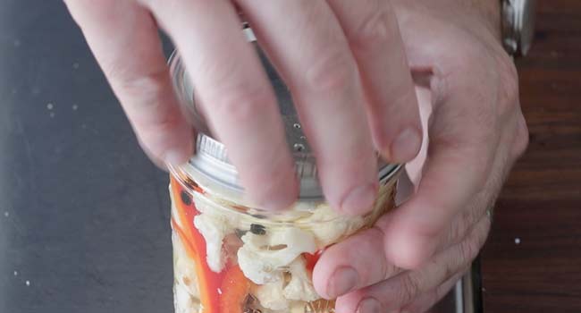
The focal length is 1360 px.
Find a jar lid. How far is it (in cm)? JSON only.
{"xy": [217, 151], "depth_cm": 49.9}
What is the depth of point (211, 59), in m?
0.43
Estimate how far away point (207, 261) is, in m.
0.53
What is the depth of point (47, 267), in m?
0.65
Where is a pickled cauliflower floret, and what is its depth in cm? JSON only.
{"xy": [272, 252], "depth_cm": 51.2}
